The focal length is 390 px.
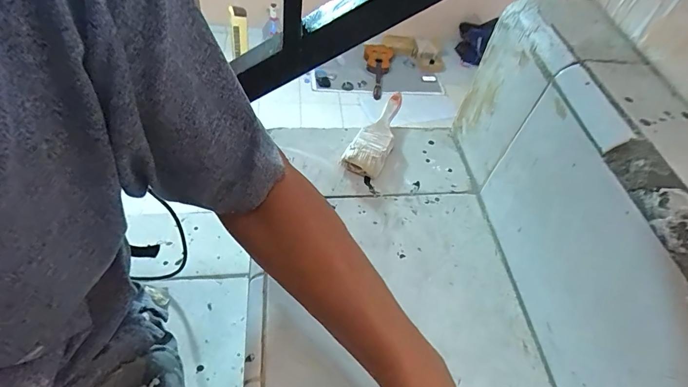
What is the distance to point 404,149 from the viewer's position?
1.761 ft

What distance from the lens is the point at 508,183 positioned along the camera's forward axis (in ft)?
1.407

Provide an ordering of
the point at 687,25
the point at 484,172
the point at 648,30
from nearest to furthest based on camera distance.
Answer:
the point at 687,25 < the point at 648,30 < the point at 484,172

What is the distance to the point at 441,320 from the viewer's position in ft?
1.280

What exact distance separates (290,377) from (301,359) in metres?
0.018

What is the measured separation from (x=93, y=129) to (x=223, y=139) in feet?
0.280

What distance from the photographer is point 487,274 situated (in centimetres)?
42.2

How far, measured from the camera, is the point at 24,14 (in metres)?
0.164

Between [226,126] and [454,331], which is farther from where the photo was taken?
[454,331]

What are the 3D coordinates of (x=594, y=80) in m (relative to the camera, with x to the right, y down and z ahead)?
(0.216, -0.097, 0.333)

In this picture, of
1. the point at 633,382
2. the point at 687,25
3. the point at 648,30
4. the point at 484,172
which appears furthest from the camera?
the point at 484,172

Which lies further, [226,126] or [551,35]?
[551,35]

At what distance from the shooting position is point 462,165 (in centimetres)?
52.2

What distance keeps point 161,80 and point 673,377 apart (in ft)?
1.228

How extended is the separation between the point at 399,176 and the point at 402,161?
0.099ft

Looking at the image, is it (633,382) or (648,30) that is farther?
(648,30)

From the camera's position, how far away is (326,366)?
0.357 m

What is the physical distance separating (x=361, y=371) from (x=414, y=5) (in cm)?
32.7

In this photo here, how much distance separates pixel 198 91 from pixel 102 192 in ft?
0.293

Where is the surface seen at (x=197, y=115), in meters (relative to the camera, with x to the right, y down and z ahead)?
(-0.098, -0.052, 0.258)

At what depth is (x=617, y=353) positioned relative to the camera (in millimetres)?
293

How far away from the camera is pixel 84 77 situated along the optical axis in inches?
7.57

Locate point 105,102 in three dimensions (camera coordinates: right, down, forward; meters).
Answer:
(-0.128, -0.049, 0.206)
